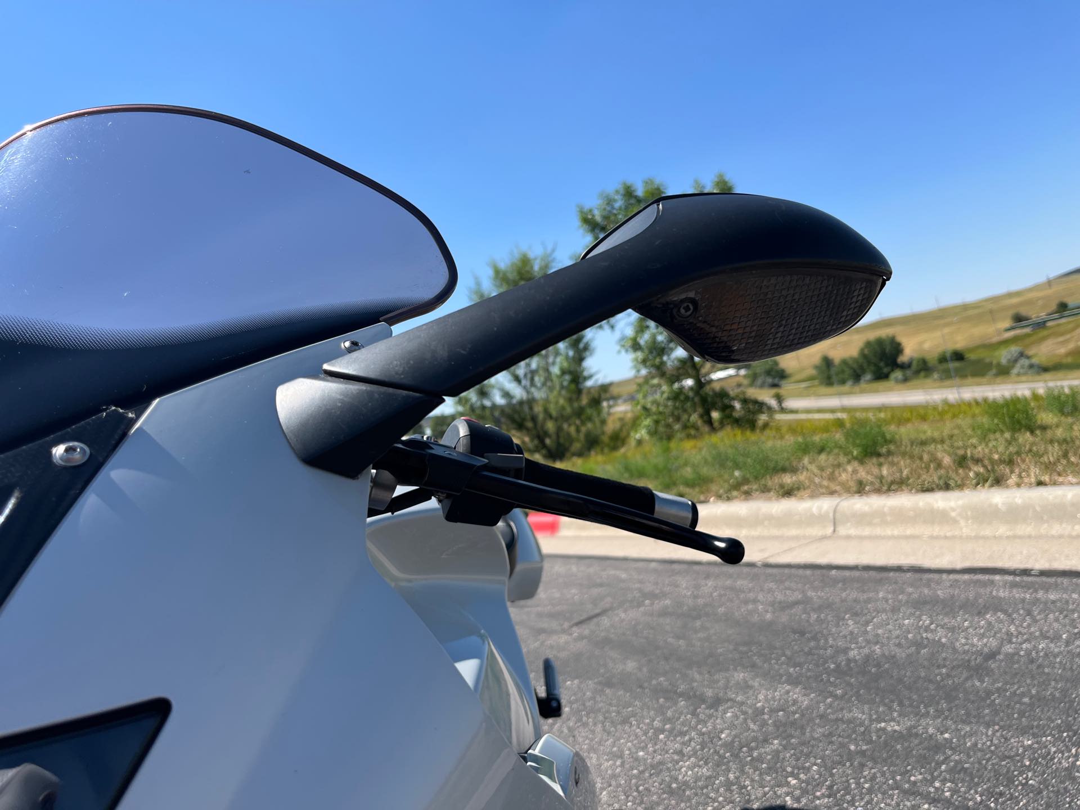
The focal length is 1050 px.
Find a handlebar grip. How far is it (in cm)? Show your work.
Pixel: (615, 493)
Edges: (526, 469), (697, 516)
Apparent span = √((697 - 526)² + (516 - 469)²) = 177 px
Real span ≈ 9.9 cm
Depth = focal length · real span / apparent span = 1050 · 9.9 / 177 = 58.7 cm
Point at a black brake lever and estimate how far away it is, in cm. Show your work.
Pixel: (518, 493)
Edges: (386, 454), (742, 554)
Apparent span = √((742 - 386)² + (554 - 454)²) = 370 px
Real span ≈ 17.2 cm
Depth = focal length · real span / apparent span = 1050 · 17.2 / 370 = 48.8 cm
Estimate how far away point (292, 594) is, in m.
0.415
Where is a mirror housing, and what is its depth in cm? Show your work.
Pixel: (633, 267)
Edges: (279, 405), (866, 241)
Apparent span = √((866 - 279)² + (405 - 241)²) = 609 px
Real span ≈ 26.7 cm
Depth = focal length · real span / apparent span = 1050 · 26.7 / 609 = 46.0 cm
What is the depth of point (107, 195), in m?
0.518
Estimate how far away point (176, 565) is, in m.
0.406
